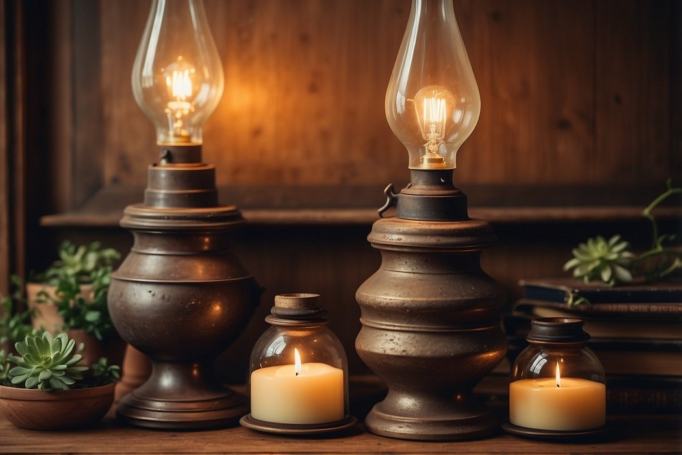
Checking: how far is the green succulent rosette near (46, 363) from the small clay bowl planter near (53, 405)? 1.5 inches
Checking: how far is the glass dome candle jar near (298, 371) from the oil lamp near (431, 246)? 6.0 inches
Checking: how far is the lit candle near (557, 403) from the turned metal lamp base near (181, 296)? 12.8 inches
